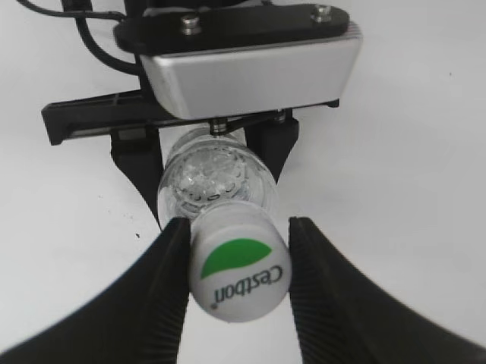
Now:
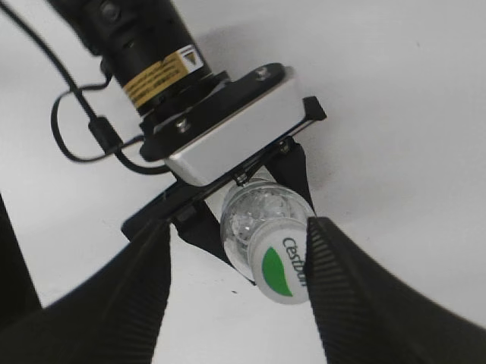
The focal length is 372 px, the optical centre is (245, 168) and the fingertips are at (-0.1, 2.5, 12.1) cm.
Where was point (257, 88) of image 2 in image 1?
[306, 29]
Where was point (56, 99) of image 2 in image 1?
out of view
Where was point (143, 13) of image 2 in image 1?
out of view
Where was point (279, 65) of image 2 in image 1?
[345, 14]
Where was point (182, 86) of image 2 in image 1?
out of view
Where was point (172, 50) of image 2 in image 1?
out of view
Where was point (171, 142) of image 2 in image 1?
[163, 40]
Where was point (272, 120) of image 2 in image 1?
[307, 80]
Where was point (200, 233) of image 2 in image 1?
[136, 162]
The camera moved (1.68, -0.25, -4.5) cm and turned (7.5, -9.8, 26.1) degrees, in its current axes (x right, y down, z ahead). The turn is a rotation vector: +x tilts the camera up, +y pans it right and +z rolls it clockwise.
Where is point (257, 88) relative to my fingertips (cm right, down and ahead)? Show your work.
In image 1: (306, 29)
Lens distortion: small
Without the rotation = (306, 29) rotated by (-7.5, 9.8, -26.1) degrees = (311, 51)
Shift in x = 311 - 257 = 54 px
Pixels from centre = 311 - 245 = 66 px
Depth = (focal length * move right - pixels from centre * move ahead) / shift = (372 * 1.68 - 66 * (-4.5)) / 54 = (624.96 - (-297)) / 54 = 921.96 / 54 = 17.1 cm
Right of the camera = (x - centre x) * depth / focal length = (257 - 245) * 17.1 / 372 = 0.6 cm
Down from the camera = (y - centre y) * depth / focal length = (88 - 168) * 17.1 / 372 = -3.7 cm
From the fingertips = (right, down, depth) - fingertips = (0.6, -3.7, 17.1) - (-0.1, 2.5, 12.1) = (0.7, -6.2, 5.0) cm
Would the fingertips close on that exact spot? no
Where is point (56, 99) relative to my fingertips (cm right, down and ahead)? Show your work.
In image 1: out of view, so can't triangulate
Depth ~ 32.0 cm
Right of the camera ~ -16.1 cm
Down from the camera ~ -5.8 cm
From the fingertips = (right, down, depth) - fingertips = (-16.1, -5.8, 32.0) - (-0.1, 2.5, 12.1) = (-16.0, -8.3, 19.9) cm
Would the fingertips close on that exact spot? no
